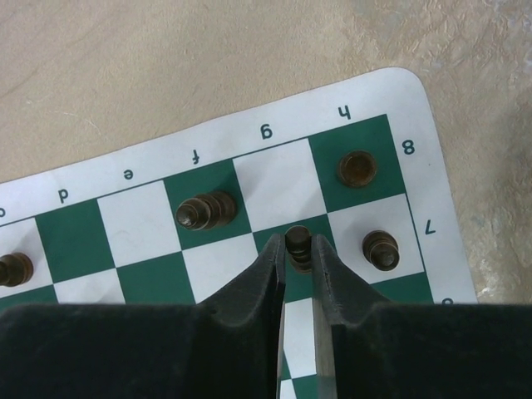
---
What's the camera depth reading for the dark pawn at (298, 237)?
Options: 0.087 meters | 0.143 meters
0.143 meters
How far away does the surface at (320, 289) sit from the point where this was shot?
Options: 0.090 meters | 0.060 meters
0.090 meters
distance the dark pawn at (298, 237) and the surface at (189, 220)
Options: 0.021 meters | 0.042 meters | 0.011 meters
0.042 meters
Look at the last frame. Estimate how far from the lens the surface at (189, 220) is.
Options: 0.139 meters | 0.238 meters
0.139 meters
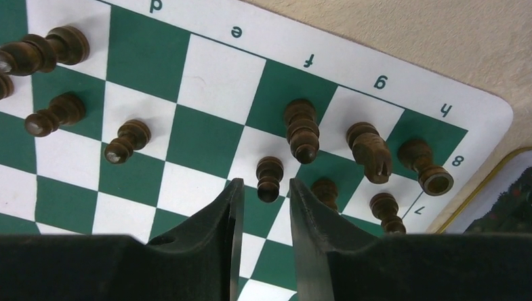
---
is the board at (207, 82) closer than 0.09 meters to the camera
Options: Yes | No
No
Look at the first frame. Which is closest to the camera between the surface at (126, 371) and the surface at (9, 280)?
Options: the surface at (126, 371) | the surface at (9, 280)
the surface at (126, 371)
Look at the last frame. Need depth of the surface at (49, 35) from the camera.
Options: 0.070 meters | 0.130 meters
0.130 meters
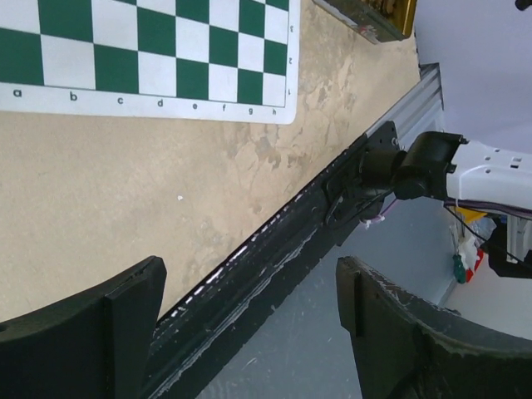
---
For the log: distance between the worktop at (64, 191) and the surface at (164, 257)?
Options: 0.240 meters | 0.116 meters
0.116 meters
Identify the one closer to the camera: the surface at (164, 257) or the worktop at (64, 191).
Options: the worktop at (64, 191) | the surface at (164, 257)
the worktop at (64, 191)
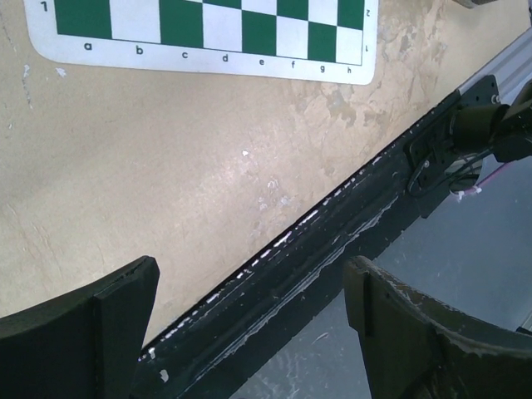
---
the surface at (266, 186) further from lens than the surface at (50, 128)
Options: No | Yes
Yes
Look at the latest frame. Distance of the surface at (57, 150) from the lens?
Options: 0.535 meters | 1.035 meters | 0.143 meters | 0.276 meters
0.276 meters
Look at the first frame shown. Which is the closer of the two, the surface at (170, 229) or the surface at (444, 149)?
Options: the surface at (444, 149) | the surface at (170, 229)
the surface at (444, 149)
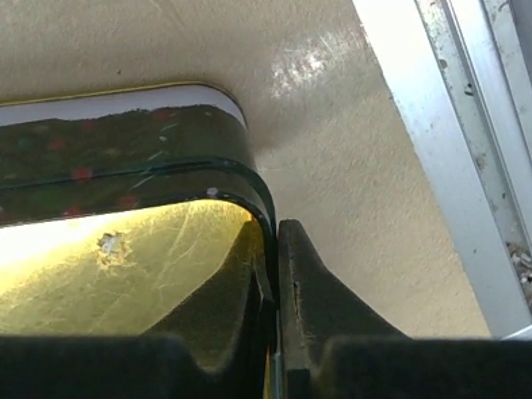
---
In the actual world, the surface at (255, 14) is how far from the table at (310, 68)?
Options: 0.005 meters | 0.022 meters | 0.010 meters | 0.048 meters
0.022 meters
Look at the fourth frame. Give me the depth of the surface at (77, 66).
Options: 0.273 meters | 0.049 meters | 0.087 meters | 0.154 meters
0.273 meters
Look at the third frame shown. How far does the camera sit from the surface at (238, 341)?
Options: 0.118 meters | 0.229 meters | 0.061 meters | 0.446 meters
0.446 meters
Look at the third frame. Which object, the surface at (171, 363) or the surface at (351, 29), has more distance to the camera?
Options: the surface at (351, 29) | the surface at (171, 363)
the surface at (351, 29)
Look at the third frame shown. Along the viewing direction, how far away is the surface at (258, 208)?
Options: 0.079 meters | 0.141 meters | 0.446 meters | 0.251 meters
0.446 meters
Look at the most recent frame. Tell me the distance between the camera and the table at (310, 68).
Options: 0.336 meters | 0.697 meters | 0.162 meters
0.162 meters
